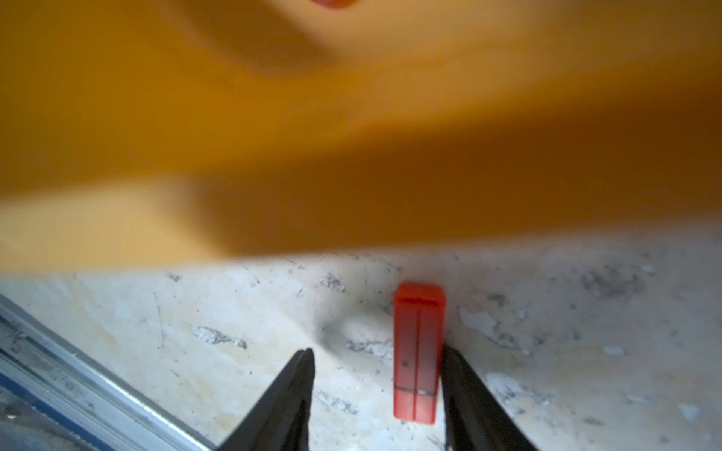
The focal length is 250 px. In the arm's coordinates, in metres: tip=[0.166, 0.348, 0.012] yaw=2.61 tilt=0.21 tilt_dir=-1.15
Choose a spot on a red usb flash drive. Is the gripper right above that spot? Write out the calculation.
Red usb flash drive: pixel (418, 351)
Where the gripper would land: (381, 357)
Offset right in the picture ≈ 0.013 m
Offset up in the picture ≈ 0.015 m
Picture right, in the arm's axes = (cos(yaw), sin(yaw)) = (cos(2.61), sin(2.61)) = (-0.862, 0.507)
Picture up, in the arm's axes = (-sin(yaw), cos(yaw)) = (-0.507, -0.862)
Move = offset right · picture right + offset up · picture up = 0.013 · (-0.862, 0.507) + 0.015 · (-0.507, -0.862) = (-0.019, -0.006) m
Goal = tip + move = (0.166, 0.348) + (-0.019, -0.006) = (0.147, 0.342) m
Distance to move = √((-0.019)² + (-0.006)²) = 0.01992 m
Lined up (within 0.02 m)? 0.01992 < 0.02, so yes
